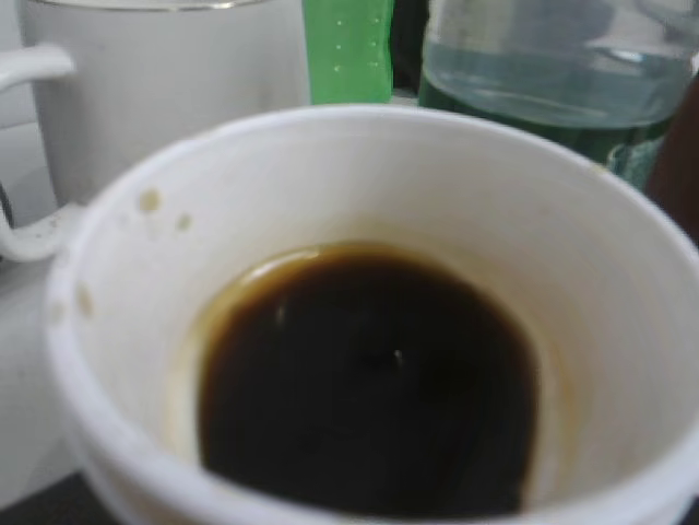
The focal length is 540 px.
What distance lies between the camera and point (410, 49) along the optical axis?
0.32m

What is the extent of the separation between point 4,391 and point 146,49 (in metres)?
0.10

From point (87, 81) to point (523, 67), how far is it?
0.11m

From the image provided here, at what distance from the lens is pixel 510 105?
11.0cm

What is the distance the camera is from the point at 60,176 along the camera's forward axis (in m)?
0.16

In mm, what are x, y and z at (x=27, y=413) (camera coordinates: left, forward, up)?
(81, 136, -43)

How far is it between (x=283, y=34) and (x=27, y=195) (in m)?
0.14

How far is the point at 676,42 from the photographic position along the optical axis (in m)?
0.10

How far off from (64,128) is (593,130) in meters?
0.13

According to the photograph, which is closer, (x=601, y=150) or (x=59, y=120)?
(x=601, y=150)

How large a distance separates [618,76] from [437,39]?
3.7 cm

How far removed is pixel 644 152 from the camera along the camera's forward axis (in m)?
0.12

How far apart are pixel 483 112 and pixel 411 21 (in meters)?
0.23

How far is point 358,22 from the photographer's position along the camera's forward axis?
0.23 meters

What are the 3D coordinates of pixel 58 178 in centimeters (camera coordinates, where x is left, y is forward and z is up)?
(8.8, 16.3, 2.0)

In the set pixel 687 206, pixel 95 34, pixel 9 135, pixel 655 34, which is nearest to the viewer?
pixel 655 34

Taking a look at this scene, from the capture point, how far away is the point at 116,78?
5.49 inches

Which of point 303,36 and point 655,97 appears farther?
point 303,36

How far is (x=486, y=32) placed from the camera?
0.351 feet

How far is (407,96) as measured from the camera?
0.32 meters

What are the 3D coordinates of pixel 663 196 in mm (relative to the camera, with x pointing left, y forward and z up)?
(-100, 172, 15)

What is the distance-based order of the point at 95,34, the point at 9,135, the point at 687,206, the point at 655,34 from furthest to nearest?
the point at 9,135, the point at 687,206, the point at 95,34, the point at 655,34

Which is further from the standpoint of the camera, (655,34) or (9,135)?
(9,135)
